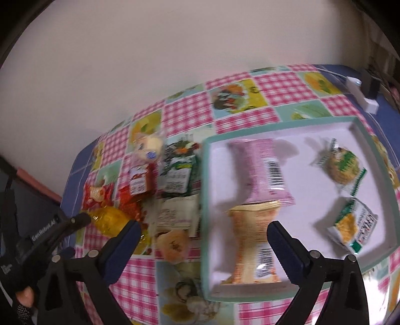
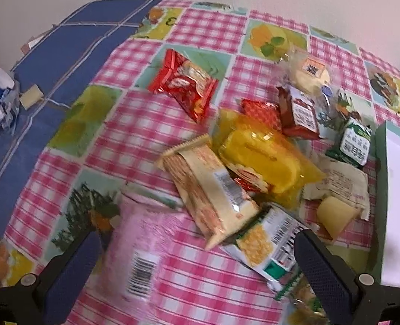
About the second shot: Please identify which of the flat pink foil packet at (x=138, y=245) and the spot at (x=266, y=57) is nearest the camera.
the flat pink foil packet at (x=138, y=245)
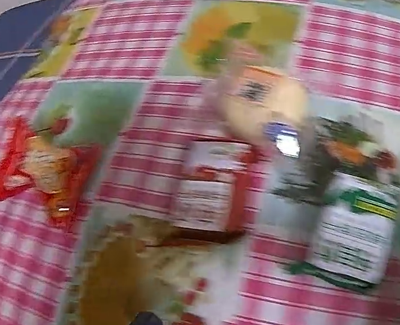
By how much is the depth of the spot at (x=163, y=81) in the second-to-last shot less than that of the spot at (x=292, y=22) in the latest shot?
7.0 centimetres
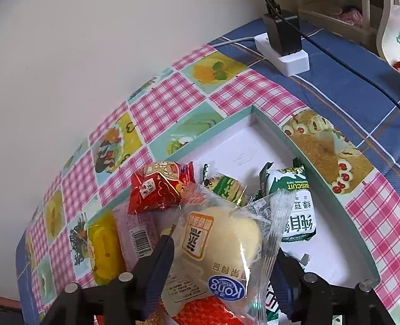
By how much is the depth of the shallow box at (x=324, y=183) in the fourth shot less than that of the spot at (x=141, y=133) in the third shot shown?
13.2 centimetres
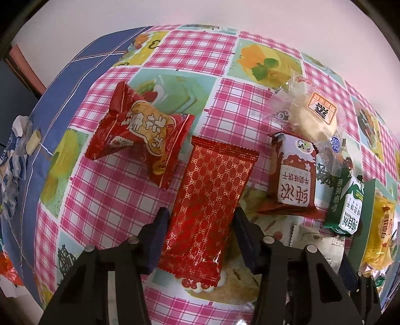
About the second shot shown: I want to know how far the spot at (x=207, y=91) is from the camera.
about 27.3 centimetres
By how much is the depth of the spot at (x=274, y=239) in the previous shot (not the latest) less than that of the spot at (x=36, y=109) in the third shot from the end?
25.1 centimetres
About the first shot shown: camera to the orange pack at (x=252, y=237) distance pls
about 13.8 centimetres
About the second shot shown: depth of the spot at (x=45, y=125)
about 26.3 centimetres
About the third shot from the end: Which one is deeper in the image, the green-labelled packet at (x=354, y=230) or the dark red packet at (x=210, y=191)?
the dark red packet
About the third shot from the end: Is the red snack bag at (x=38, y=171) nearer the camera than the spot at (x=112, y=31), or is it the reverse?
the red snack bag at (x=38, y=171)
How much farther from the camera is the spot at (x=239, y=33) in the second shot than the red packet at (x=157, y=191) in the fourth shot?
15.9 centimetres
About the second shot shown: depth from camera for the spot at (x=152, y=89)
about 23.1 centimetres
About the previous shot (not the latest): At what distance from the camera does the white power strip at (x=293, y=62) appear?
about 23.8 centimetres
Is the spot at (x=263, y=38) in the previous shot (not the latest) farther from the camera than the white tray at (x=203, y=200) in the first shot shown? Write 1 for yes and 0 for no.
1
